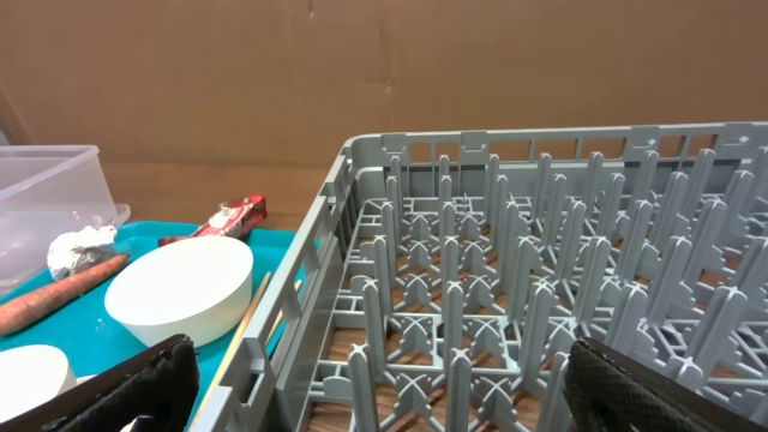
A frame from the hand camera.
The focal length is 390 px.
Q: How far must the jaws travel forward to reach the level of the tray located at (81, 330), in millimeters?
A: Approx. 201 millimeters
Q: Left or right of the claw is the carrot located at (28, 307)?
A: Left
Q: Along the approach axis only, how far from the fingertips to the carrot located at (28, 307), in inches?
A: Approx. 8.4 inches
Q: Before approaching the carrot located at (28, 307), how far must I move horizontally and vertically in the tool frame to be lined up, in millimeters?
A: Left 325 millimeters, down 154 millimeters
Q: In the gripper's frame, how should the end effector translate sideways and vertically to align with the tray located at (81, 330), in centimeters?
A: Left 27.4 centimeters, down 17.1 centimeters
